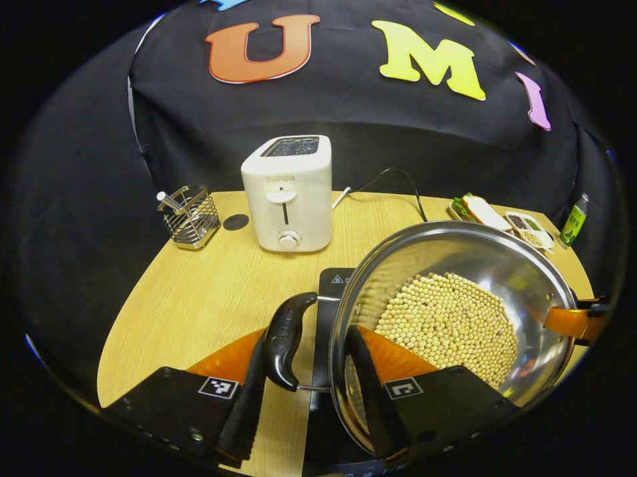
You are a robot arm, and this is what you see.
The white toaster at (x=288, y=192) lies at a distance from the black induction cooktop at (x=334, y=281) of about 131 mm.
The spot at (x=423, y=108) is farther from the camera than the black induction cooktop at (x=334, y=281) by 150 mm.
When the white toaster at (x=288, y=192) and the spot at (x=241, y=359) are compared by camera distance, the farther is the white toaster at (x=288, y=192).
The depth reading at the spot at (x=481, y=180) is 485 mm.
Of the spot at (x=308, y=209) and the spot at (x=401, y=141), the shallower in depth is the spot at (x=308, y=209).
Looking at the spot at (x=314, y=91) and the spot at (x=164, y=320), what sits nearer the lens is the spot at (x=164, y=320).
